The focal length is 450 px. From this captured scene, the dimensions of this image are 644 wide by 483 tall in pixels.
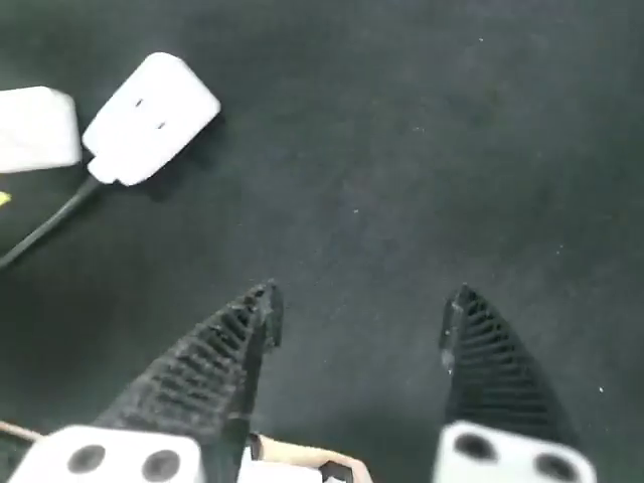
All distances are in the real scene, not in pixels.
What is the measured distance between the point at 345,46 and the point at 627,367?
0.664 feet

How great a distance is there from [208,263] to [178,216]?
2.5 centimetres

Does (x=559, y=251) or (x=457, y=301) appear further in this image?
(x=559, y=251)

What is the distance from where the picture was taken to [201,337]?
0.105 metres

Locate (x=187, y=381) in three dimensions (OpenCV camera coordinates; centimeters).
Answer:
(-2.9, 2.9, 9.3)

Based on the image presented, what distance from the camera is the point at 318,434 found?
233 mm

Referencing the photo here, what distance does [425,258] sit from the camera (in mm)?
211

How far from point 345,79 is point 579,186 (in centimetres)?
11.4

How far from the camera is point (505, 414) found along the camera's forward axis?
0.084m

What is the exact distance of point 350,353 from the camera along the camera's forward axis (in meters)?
0.222

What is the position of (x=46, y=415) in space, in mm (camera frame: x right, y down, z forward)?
(-145, 89, 232)

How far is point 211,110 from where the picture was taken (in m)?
0.189

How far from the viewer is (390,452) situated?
235 millimetres

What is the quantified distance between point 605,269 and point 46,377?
0.275m

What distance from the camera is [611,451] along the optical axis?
0.768 ft

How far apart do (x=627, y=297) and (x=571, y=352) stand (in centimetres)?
3.7

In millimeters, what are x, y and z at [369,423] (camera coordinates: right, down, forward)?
(20, 92, 231)

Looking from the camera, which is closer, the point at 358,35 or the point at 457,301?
the point at 457,301

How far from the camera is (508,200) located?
205 mm

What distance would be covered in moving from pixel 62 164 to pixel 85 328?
79 mm

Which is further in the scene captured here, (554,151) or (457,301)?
(554,151)
